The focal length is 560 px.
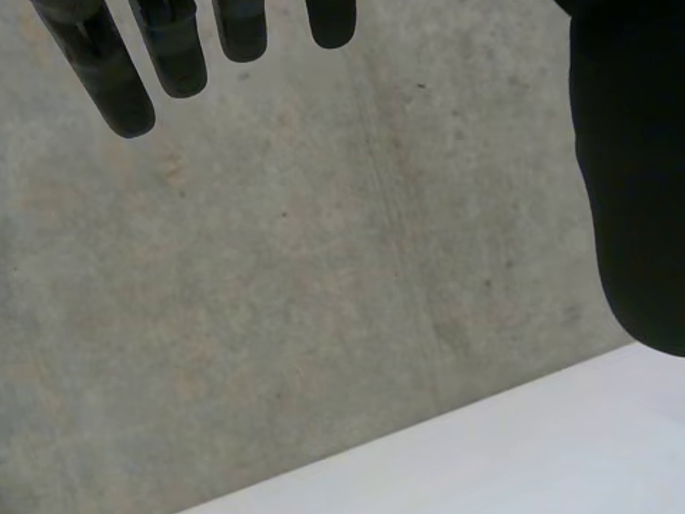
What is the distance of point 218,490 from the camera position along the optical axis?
0.70 meters

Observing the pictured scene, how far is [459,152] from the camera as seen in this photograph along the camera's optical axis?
72.7 cm

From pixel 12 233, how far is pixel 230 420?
1.099ft

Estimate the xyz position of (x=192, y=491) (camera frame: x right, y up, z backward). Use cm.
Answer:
(-18.7, -29.3, -69.7)

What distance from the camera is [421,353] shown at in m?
0.74

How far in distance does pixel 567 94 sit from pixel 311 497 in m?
0.61

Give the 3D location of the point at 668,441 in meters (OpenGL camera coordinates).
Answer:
(0.334, -0.190, -0.566)

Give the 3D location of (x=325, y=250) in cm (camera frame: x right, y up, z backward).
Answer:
(-2.1, 0.8, -70.4)

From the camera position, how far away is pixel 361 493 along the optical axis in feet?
2.04

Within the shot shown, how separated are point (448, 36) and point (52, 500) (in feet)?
2.46

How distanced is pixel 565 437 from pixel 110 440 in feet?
1.74

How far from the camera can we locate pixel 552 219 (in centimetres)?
76.0

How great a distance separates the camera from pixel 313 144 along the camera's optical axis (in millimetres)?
690

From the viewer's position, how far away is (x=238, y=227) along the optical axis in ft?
2.23

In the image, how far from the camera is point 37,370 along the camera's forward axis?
0.65 m

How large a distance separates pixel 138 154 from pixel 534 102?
507 millimetres

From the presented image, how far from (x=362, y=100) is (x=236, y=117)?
15.6 cm

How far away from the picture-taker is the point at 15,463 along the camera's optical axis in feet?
2.15
